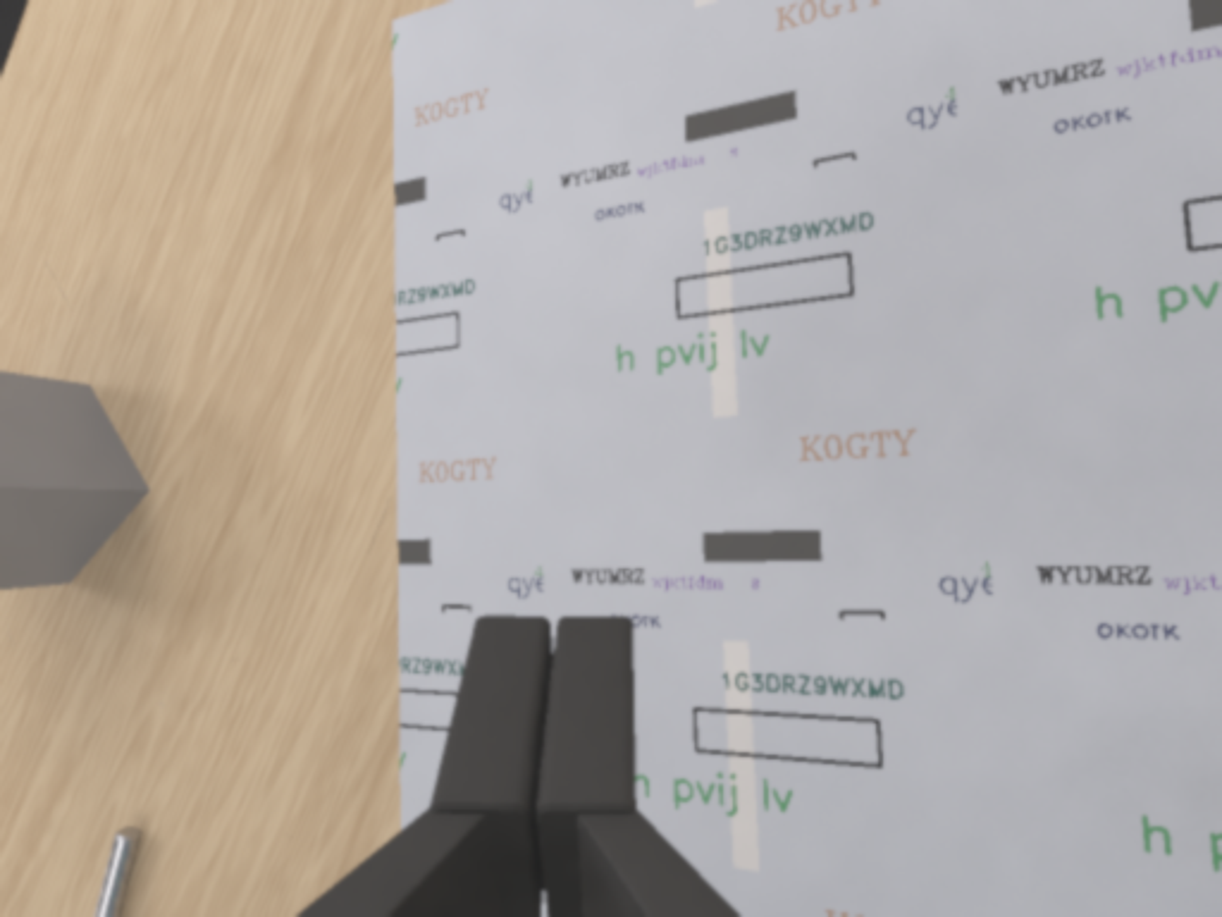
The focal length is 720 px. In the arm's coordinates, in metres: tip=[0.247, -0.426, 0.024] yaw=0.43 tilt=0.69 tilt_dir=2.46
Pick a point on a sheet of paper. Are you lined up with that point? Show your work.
Sheet of paper: pixel (834, 426)
Where the gripper would land if it went straight down: (675, 615)
Error right in the picture ≈ 0.038 m
Error up in the picture ≈ 0.044 m
Picture right, in the arm's axes = (cos(yaw), sin(yaw)) = (cos(0.43), sin(0.43)) = (0.909, 0.417)
Picture up, in the arm's axes = (-sin(yaw), cos(yaw)) = (-0.417, 0.909)
Move = error right * picture right + error up * picture up = 0.038 * (0.909, 0.417) + 0.044 * (-0.417, 0.909) = (0.016, 0.056) m
New position = tip + move = (0.247, -0.426) + (0.016, 0.056) = (0.263, -0.370) m
Length of the move = sqrt(0.016^2 + 0.056^2) = 0.058 m
Lined up (within 0.02 m)? 0.058 >= 0.02, so no
